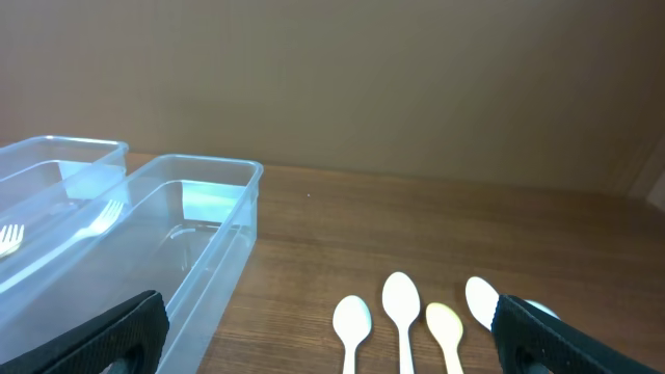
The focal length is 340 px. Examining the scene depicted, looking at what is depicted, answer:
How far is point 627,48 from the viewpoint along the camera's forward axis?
502 millimetres

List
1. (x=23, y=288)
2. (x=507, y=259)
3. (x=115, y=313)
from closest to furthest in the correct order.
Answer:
(x=115, y=313)
(x=23, y=288)
(x=507, y=259)

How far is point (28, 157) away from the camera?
41.7cm

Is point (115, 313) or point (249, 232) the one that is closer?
point (115, 313)

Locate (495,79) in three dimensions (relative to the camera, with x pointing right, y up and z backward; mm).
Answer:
(266, 171, -539)

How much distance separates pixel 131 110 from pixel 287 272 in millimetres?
464

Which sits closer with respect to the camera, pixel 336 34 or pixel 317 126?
pixel 336 34

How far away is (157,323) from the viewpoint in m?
0.09

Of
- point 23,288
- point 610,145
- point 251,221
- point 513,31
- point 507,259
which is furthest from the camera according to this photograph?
point 610,145

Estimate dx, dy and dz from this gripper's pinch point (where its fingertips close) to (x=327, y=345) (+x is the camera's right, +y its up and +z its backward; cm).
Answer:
(-0.1, -10.6, -20.1)

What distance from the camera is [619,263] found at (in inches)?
16.95

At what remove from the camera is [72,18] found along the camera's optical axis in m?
0.55

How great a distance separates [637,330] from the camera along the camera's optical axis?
13.10 inches

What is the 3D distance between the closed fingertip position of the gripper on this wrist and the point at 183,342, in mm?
188

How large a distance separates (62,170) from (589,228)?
757 millimetres

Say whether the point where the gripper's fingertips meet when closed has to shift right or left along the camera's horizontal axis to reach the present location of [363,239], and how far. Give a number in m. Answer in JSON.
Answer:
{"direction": "right", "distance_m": 0.044}

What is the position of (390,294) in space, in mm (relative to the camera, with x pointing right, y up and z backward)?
(61, -110, -340)

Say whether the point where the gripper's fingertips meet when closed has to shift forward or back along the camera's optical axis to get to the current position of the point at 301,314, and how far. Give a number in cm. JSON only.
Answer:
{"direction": "forward", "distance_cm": 23.0}

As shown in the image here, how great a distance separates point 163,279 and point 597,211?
0.66 m

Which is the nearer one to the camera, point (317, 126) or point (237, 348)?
point (237, 348)

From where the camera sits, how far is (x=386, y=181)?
60.5 centimetres

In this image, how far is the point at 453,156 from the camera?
60.7 cm

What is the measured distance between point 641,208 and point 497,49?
1.252ft

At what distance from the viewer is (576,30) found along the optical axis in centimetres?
49.6

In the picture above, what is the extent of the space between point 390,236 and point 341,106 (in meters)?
0.25

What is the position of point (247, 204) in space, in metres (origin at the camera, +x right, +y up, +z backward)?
(-0.085, -0.019, -0.353)

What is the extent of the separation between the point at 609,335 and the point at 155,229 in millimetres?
499
